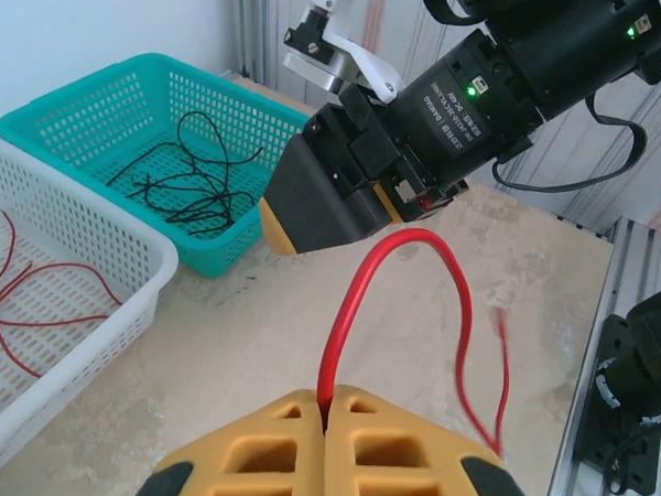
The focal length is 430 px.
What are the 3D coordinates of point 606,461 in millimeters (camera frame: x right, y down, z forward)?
(266, 205, 415)

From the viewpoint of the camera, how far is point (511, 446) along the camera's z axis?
1.387ft

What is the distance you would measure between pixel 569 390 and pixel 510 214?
27.3 centimetres

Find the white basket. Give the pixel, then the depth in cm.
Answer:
[91,309], 46.1 cm

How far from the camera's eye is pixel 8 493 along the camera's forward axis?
1.145 ft

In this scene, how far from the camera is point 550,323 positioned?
52.6cm

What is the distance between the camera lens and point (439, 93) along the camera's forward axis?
0.663 ft

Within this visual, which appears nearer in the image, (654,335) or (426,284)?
(654,335)

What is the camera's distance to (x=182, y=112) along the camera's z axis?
67.1 cm

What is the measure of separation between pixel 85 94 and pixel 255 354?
16.94 inches

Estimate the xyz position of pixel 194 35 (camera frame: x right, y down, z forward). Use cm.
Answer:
(-25.9, -40.3, 80.6)

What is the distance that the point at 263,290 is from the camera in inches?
20.13

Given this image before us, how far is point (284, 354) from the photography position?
0.460 metres

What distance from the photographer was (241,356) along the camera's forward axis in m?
0.453

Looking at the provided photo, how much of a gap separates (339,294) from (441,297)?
0.127 m

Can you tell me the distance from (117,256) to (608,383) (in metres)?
0.535

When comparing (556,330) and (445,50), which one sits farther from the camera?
(445,50)

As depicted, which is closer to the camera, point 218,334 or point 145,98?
point 218,334
